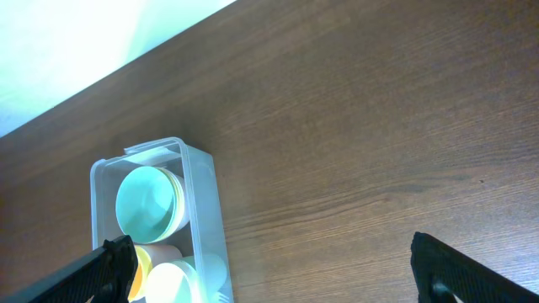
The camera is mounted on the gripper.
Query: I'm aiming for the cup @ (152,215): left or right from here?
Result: left
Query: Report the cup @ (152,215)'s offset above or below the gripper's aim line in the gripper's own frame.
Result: 9.0 inches down
